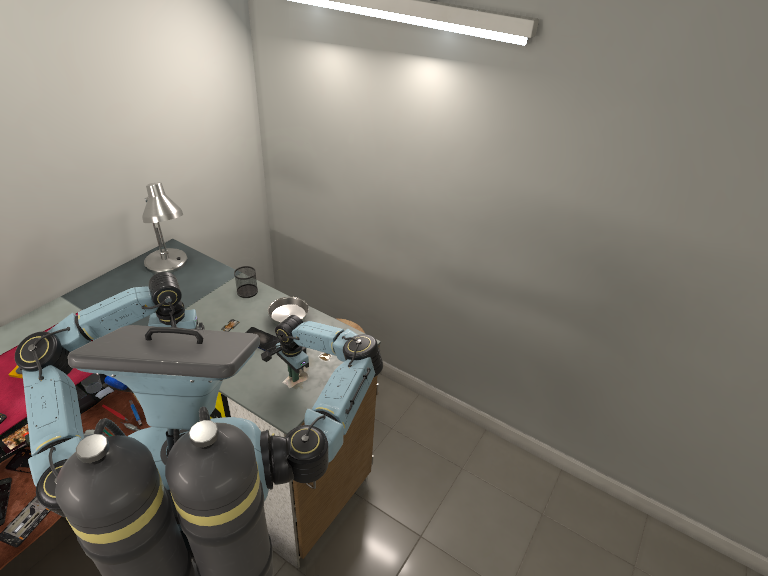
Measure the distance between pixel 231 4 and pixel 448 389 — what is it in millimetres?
2041

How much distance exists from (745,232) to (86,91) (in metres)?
2.199

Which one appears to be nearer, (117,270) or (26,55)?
(26,55)

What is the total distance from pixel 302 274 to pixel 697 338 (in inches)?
75.82

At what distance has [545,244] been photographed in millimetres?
1997

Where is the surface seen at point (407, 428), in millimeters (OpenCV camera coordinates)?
(121, 723, 2678)

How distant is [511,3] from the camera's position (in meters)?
1.645

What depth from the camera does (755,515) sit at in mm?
2077

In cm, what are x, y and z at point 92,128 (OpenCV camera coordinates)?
(-103.6, -56.7, 184.9)

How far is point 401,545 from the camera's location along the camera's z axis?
2200mm

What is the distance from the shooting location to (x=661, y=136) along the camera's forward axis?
159.7cm

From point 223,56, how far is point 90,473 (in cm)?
192.3

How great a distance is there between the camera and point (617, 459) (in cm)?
232.8

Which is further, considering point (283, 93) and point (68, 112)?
point (283, 93)

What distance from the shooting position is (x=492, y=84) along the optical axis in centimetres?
180.5

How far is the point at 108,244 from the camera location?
6.814 ft

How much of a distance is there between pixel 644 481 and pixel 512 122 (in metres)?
1.670

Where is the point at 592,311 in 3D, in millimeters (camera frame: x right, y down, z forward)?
(813, 92, 2028)

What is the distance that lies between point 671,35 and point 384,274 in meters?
1.511

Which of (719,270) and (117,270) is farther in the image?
(117,270)

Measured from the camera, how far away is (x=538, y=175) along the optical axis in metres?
1.876

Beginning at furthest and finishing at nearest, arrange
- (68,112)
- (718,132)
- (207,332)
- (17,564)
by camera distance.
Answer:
(17,564)
(68,112)
(718,132)
(207,332)

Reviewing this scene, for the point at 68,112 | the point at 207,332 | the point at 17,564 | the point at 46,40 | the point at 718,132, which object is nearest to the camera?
the point at 207,332
